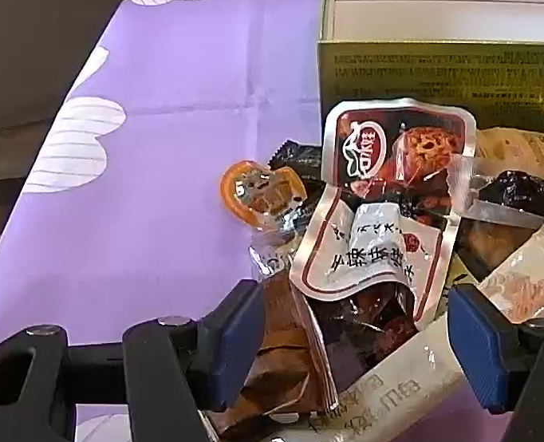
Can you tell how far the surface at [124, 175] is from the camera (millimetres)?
318

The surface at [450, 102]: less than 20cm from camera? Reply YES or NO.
NO

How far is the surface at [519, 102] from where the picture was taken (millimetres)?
280

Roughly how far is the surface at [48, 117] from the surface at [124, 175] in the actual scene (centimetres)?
67.2

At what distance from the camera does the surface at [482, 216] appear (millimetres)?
226

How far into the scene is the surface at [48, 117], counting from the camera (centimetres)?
91.2

